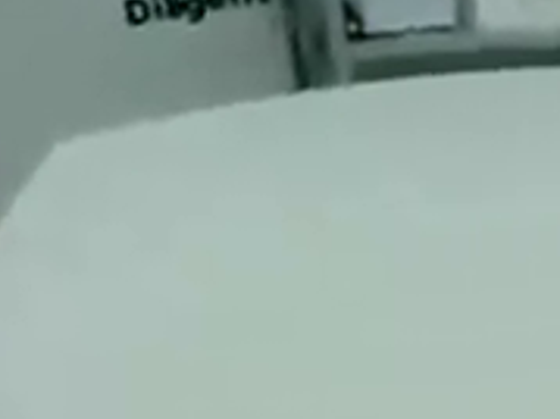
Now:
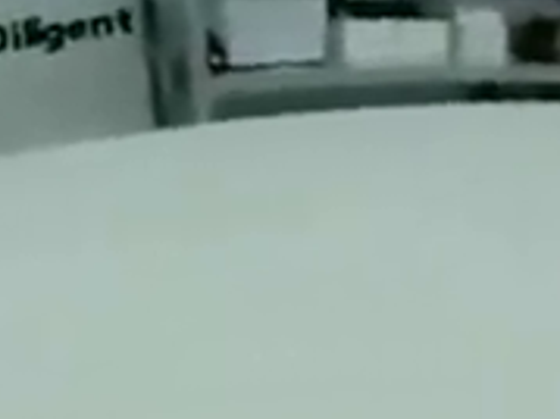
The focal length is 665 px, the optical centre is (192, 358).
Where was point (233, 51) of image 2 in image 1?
[368, 19]
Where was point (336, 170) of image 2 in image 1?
[462, 120]
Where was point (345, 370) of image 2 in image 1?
[463, 248]
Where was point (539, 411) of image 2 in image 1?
out of view
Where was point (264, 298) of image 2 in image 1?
[404, 207]
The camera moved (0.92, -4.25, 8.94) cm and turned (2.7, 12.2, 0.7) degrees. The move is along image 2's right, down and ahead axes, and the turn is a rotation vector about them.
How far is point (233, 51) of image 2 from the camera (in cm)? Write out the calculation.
Match in image 1: (368, 19)
Lens distortion: too large to triangulate
Depth by eye: about 193.5 cm
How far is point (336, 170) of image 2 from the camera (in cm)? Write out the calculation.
Match in image 1: (462, 120)
Lens distortion: too large to triangulate
Depth by eye: about 47.9 cm
